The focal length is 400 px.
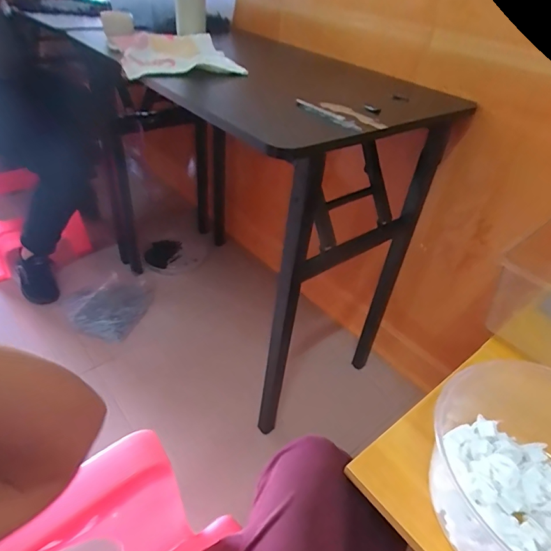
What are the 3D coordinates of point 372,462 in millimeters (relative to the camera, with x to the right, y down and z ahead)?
(107, 206, 443)

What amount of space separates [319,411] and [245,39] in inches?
40.13

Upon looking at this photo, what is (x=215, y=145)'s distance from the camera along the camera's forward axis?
134.8cm

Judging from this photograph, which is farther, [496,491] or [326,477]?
[326,477]

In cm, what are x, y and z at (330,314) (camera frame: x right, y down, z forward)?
(17.9, 12.8, 131.1)

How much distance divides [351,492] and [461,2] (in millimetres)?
819

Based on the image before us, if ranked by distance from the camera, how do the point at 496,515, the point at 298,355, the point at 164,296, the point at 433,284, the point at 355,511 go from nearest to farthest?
the point at 496,515, the point at 355,511, the point at 433,284, the point at 298,355, the point at 164,296

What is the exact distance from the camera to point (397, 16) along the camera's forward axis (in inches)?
55.48

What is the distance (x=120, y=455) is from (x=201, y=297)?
113.1 cm

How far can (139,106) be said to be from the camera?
1.15 metres

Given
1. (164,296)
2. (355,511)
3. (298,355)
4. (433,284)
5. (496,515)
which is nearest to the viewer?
(496,515)

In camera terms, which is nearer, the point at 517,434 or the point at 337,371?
the point at 517,434

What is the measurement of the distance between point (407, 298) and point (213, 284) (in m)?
0.78

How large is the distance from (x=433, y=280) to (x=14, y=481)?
95.7 centimetres

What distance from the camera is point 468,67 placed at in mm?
767

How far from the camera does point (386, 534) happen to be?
1.510 ft

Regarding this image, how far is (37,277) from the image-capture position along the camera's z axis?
1334 mm

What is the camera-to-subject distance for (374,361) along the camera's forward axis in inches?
46.80

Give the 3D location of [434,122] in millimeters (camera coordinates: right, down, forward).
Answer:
(270, -259, 684)

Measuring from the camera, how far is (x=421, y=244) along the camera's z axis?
0.98m

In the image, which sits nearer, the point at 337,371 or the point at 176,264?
the point at 337,371

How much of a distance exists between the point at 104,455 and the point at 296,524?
20.7 centimetres

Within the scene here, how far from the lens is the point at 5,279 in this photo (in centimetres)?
135.5
